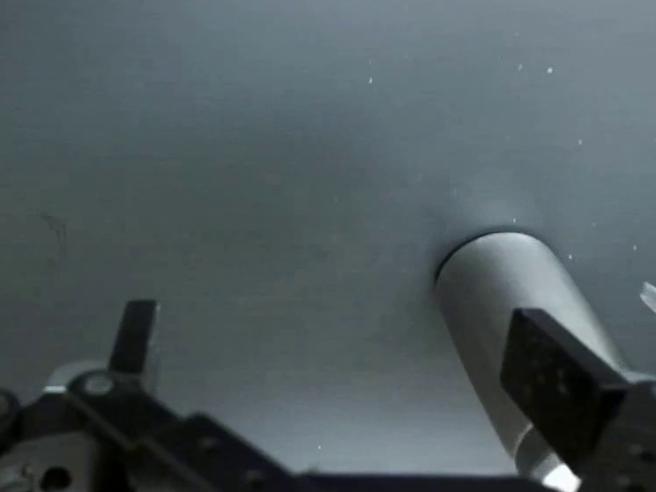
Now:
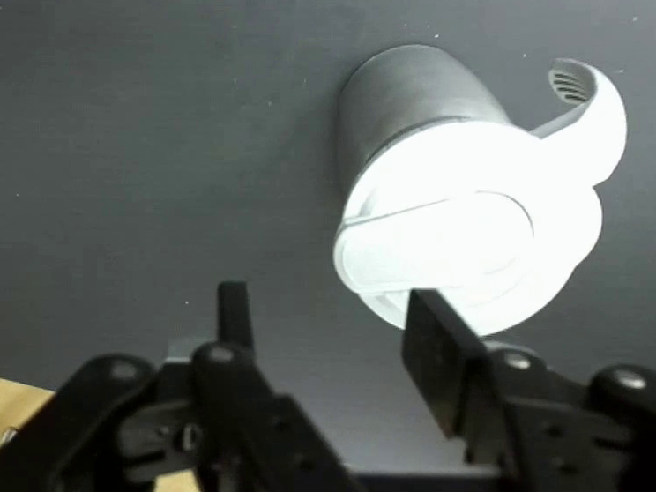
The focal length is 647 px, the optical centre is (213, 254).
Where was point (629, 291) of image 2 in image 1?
out of view
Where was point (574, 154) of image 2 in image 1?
out of view
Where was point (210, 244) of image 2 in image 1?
[335, 402]
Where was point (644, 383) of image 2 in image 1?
on the gripper
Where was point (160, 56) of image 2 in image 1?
[272, 268]
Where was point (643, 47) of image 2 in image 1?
out of view
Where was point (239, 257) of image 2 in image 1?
[362, 409]
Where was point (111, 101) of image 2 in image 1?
[232, 307]
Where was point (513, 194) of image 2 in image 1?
out of view
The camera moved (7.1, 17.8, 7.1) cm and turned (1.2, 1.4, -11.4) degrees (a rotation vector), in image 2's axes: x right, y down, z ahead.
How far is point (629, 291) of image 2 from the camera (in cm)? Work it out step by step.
Match in image 1: out of view, so can't triangulate
Depth ≈ 48.8 cm
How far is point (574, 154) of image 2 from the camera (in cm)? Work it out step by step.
Match in image 1: out of view, so can't triangulate
Depth ≈ 24.1 cm
